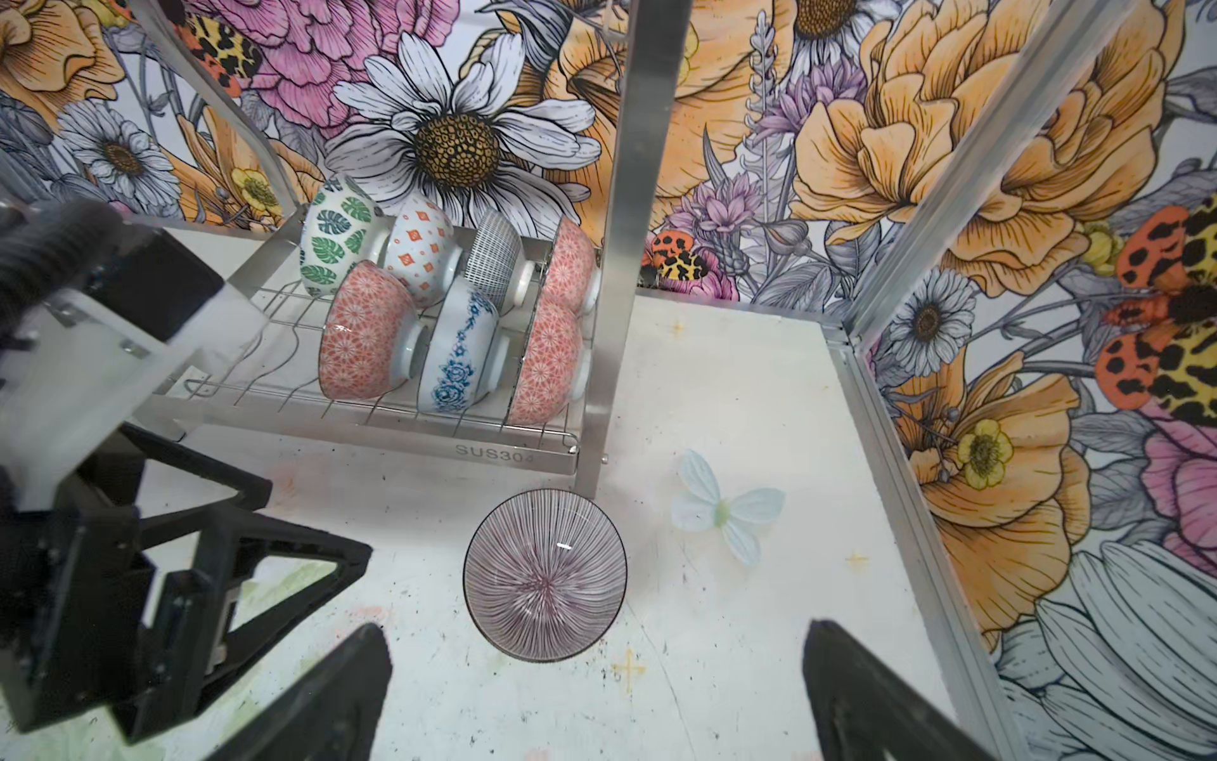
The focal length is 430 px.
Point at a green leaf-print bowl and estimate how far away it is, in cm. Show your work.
Location: (344, 236)
Opposite edges: (300, 259), (375, 204)
Apparent span = sqrt((375 - 300)^2 + (259 - 204)^2) = 93 px
Actual span ≈ 8.6 cm
Depth = focal length * actual span / apparent span = 430 * 8.6 / 93 = 39.8 cm
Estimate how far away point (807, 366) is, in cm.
53.3
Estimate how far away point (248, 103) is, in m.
0.490
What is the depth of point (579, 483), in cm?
37.5
